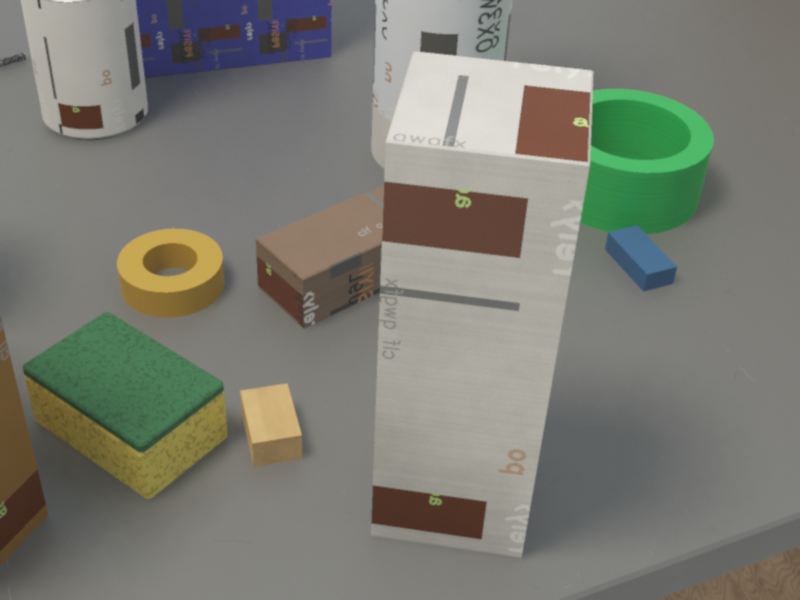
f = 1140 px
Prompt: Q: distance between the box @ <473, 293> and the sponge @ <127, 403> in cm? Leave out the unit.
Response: 20.0

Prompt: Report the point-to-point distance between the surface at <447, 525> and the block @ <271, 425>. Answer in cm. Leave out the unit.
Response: 10.5

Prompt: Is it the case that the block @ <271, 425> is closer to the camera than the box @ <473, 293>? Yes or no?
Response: no

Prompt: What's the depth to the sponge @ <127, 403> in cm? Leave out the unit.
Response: 54.8

